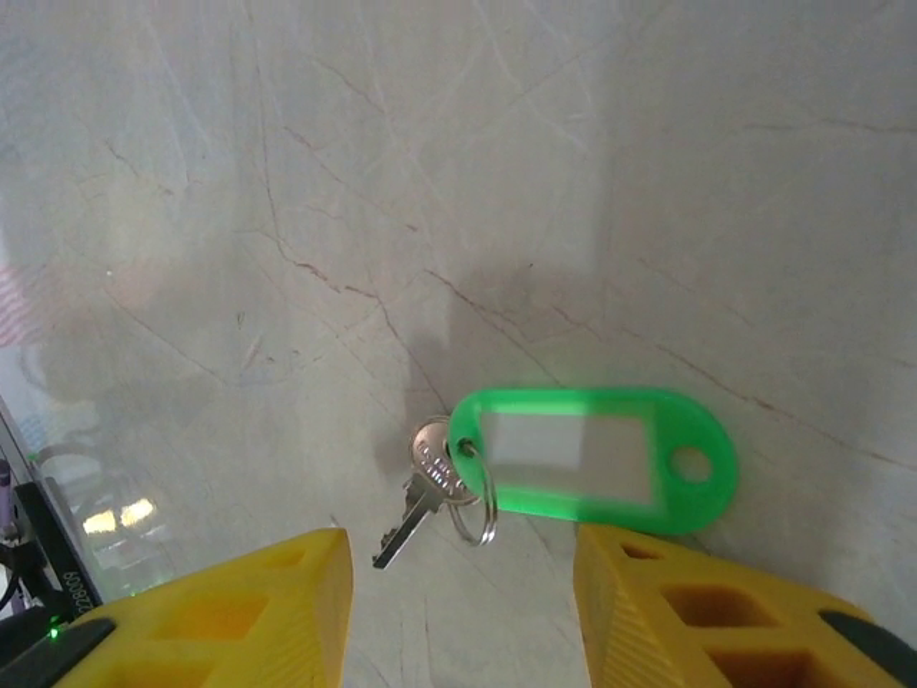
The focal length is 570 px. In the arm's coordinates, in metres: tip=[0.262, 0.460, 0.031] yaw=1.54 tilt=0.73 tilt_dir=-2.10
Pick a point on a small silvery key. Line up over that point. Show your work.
Small silvery key: pixel (424, 502)
Going straight down, the gripper lands at: (500, 532)
Offset right in the picture ≈ -0.020 m
Offset up in the picture ≈ 0.000 m
Picture right, in the arm's axes = (cos(yaw), sin(yaw)) = (cos(1.54), sin(1.54)) = (0.031, 1.000)
Picture up, in the arm's axes = (-sin(yaw), cos(yaw)) = (-1.000, 0.031)
Move = offset right * picture right + offset up * picture up = -0.020 * (0.031, 1.000) + 0.000 * (-1.000, 0.031) = (-0.001, -0.020) m
Target = tip + move = (0.262, 0.460) + (-0.001, -0.020) = (0.261, 0.440) m
Distance to move = sqrt((-0.001)^2 + (-0.020)^2) = 0.02002 m
Already lined up (within 0.02 m)? 0.02002 >= 0.02, so no
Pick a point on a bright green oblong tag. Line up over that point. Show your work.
Bright green oblong tag: pixel (595, 459)
Going straight down, the gripper lands at: (500, 532)
Offset right in the picture ≈ 0.017 m
Offset up in the picture ≈ 0.018 m
Picture right, in the arm's axes = (cos(yaw), sin(yaw)) = (cos(1.54), sin(1.54)) = (0.031, 1.000)
Picture up, in the arm's axes = (-sin(yaw), cos(yaw)) = (-1.000, 0.031)
Move = offset right * picture right + offset up * picture up = 0.017 * (0.031, 1.000) + 0.018 * (-1.000, 0.031) = (-0.017, 0.018) m
Target = tip + move = (0.262, 0.460) + (-0.017, 0.018) = (0.245, 0.478) m
Distance to move = sqrt((-0.017)^2 + 0.018^2) = 0.025 m
Already lined up (within 0.02 m)? 0.025 >= 0.02, so no
